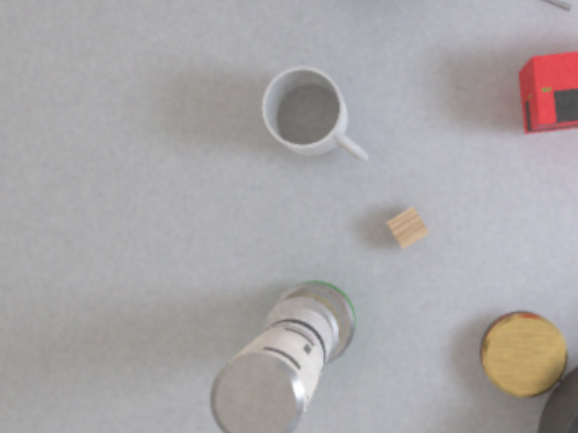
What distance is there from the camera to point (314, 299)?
75.0 cm

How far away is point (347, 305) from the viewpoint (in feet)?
2.832

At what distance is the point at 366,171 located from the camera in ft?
2.939

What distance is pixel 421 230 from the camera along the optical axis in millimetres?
858

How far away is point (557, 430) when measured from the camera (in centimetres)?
78.3

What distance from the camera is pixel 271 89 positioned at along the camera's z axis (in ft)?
2.710

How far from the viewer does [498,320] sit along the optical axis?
0.859 metres

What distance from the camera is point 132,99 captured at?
0.924 meters

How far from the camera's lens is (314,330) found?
0.645m
